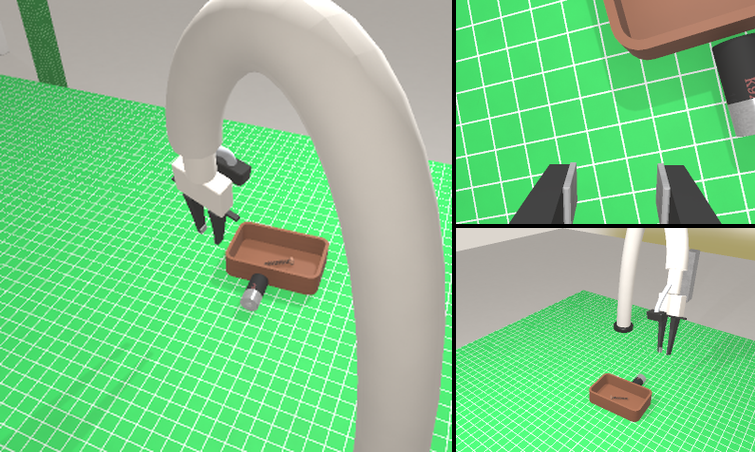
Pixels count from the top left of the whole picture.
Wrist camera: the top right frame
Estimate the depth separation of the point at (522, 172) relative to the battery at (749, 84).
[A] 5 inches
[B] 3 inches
[B] 3 inches
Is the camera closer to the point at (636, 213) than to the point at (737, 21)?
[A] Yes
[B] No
[B] No
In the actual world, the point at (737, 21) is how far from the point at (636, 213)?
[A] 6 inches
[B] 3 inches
[A] 6 inches
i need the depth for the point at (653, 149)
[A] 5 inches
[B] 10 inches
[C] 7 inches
[B] 10 inches
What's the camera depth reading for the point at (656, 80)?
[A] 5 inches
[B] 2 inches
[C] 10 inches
[C] 10 inches
